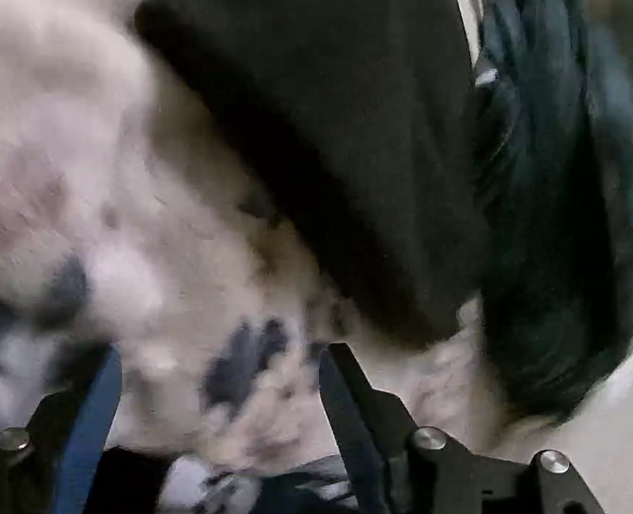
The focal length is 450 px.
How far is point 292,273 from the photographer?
0.20 metres

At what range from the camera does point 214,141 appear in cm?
15.3

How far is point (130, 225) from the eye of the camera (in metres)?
0.12

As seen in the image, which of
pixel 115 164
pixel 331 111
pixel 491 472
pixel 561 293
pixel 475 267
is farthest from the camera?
pixel 561 293

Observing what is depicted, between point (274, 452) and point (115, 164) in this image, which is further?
point (274, 452)

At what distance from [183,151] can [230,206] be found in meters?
0.03

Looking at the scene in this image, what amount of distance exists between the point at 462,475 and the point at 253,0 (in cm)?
15.3

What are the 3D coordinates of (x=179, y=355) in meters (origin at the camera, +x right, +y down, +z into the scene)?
(-0.047, 0.035, 0.148)

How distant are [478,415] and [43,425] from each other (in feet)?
2.26

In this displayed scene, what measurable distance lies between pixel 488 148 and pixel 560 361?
0.31 metres

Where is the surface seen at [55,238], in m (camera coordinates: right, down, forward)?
(-0.066, -0.004, 0.099)

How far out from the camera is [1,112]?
0.261 ft

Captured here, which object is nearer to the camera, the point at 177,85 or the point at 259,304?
the point at 177,85

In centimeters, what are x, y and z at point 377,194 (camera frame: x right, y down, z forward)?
(2.8, -2.7, 19.5)

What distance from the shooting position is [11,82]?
80 millimetres

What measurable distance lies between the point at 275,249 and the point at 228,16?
0.10 m

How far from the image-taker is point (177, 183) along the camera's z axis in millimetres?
139

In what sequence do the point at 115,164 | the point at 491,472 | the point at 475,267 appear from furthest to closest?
1. the point at 475,267
2. the point at 115,164
3. the point at 491,472

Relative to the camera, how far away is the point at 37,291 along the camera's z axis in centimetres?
9.8

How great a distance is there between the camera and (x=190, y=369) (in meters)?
0.15

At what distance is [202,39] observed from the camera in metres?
0.12

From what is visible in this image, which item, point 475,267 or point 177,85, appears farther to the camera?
point 475,267

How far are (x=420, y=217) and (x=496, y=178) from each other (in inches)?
11.30
